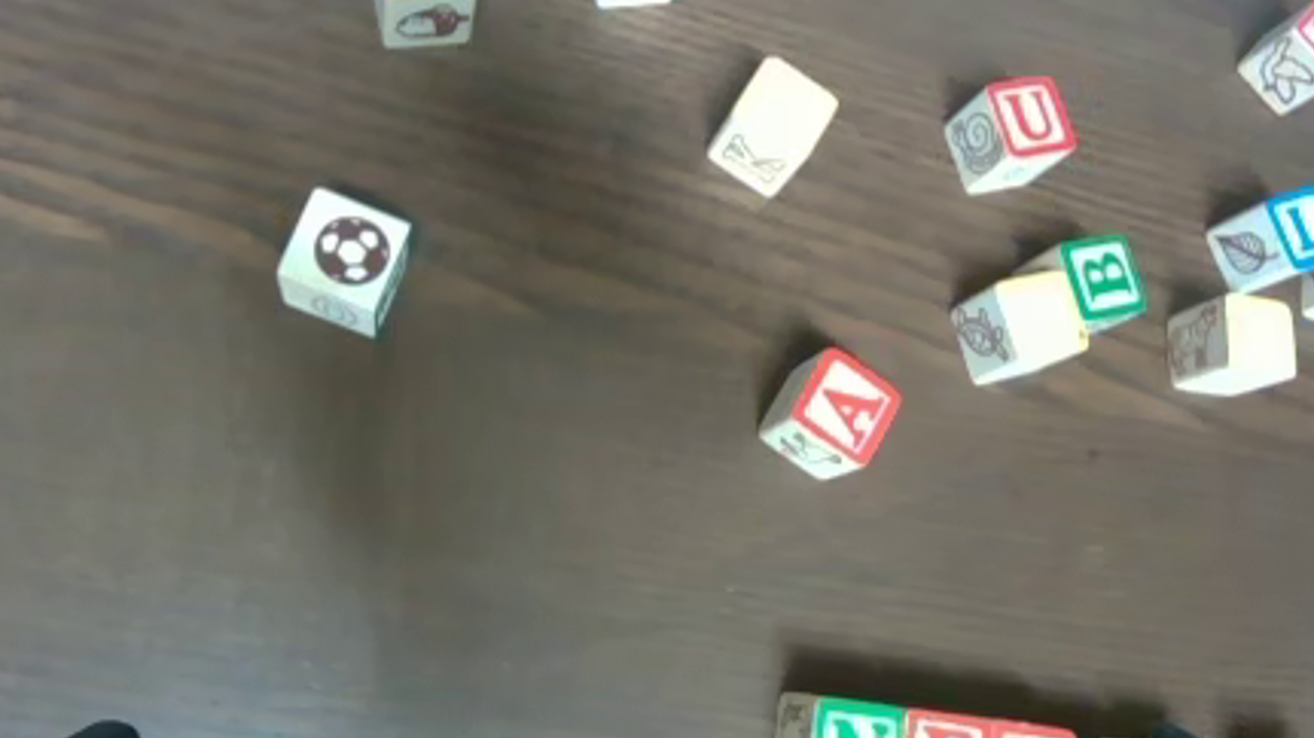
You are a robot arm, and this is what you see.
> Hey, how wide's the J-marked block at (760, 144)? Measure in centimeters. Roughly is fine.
3 cm
